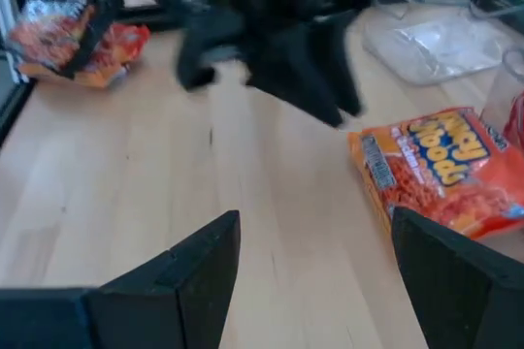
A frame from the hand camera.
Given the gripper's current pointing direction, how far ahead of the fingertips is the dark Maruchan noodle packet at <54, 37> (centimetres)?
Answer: Around 30.4 centimetres forward.
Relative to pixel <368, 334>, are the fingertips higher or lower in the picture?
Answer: The fingertips are higher in the picture.
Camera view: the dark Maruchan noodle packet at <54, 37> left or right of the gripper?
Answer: It's left for the dark Maruchan noodle packet at <54, 37>.
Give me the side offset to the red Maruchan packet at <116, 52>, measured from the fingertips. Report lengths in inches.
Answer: 9.1 inches to the left.
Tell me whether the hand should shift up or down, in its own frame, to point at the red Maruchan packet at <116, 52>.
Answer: To aim directly at the red Maruchan packet at <116, 52>, the end effector must shift, in its own frame, up.
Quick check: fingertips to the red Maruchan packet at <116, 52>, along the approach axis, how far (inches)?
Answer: Estimated 13.6 inches.
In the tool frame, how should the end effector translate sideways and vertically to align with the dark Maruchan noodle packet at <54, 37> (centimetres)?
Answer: The sideways and vertical offset from the gripper's axis to the dark Maruchan noodle packet at <54, 37> is 28.2 centimetres to the left and 7.9 centimetres up.
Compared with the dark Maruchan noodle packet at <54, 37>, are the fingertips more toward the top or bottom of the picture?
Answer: The fingertips are closer to the bottom edge than the dark Maruchan noodle packet at <54, 37>.
